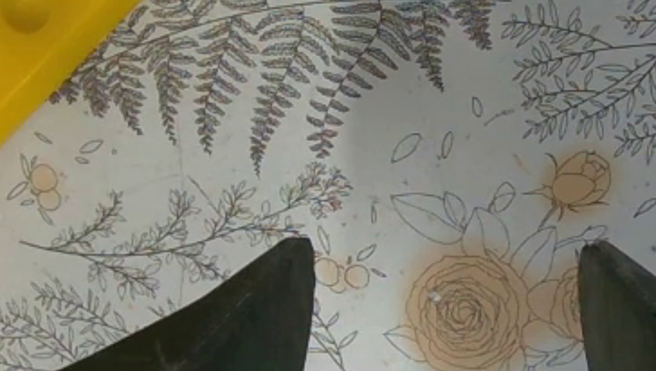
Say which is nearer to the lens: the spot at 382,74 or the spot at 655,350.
spot at 655,350

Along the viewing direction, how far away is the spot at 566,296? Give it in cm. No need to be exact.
24

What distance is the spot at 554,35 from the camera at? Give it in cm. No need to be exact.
23

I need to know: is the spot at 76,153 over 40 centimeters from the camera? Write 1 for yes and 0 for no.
0

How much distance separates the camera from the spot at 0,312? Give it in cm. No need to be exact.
30

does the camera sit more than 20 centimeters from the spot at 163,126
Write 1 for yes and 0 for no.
1

